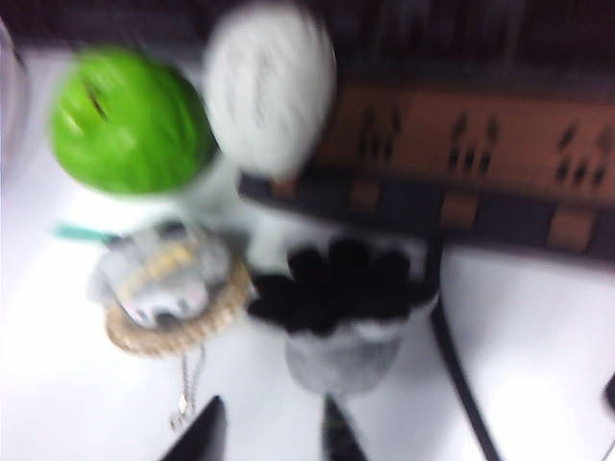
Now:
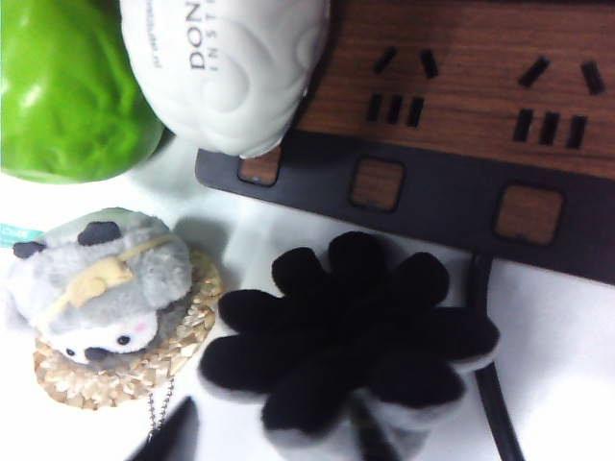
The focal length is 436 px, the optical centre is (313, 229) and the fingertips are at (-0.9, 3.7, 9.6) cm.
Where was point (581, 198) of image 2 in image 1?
[489, 201]
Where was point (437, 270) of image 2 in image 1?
[402, 262]
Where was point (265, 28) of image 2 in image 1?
[302, 101]
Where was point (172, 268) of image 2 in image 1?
[221, 254]
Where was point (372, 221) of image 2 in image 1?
[361, 220]
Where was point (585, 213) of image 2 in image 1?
[493, 210]
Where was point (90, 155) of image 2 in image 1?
[160, 175]
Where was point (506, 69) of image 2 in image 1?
[443, 127]
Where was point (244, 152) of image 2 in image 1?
[280, 173]
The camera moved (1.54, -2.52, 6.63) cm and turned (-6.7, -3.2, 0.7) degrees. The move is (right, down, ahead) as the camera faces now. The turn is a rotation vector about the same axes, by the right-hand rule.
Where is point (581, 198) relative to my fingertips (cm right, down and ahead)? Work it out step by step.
In image 1: (489, 201)
Lens distortion: small
With the camera's turn undone = (489, 201) rotated by (6.7, 3.2, -0.7) degrees = (520, 145)
Disparity in x = 520 - 581 = -61 px
Pixels from centre = 520 - 313 = 207 px
Depth = (focal length · move right - pixels from centre · move ahead) / disparity = (436 · 1.54 - 207 · 6.63) / (-61) = (671.44 - 1372.41) / (-61) = -700.97 / (-61) = 11.5 cm
Right of the camera = (x - centre x) · depth / focal length = (581 - 313) · 11.5 / 436 = 7.1 cm
Down from the camera = (y - centre y) · depth / focal length = (198 - 229) · 11.5 / 436 = -0.8 cm
From the fingertips = (right, down, depth) - fingertips = (7.1, -0.8, 11.5) - (-0.9, 3.7, 9.6) = (8.0, -4.5, 1.9) cm
Is that point where the fingertips would close? no
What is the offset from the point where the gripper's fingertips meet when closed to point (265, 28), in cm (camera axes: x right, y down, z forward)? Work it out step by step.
In image 1: (302, 101)
Lens distortion: small
With the camera's turn undone = (302, 101) rotated by (6.7, 3.2, -0.7) degrees = (324, 43)
Disparity in x = 324 - 265 = 59 px
Pixels from centre = 324 - 313 = 11 px
Depth = (focal length · move right - pixels from centre · move ahead) / disparity = (436 · 1.54 - 11 · 6.63) / 59 = (671.44 - 72.93) / 59 = 598.51 / 59 = 10.1 cm
Right of the camera = (x - centre x) · depth / focal length = (265 - 313) · 10.1 / 436 = -1.1 cm
Down from the camera = (y - centre y) · depth / focal length = (28 - 229) · 10.1 / 436 = -4.7 cm
From the fingertips = (right, down, depth) - fingertips = (-1.1, -4.7, 10.1) - (-0.9, 3.7, 9.6) = (-0.2, -8.4, 0.5) cm
Is that point where the fingertips would close? no
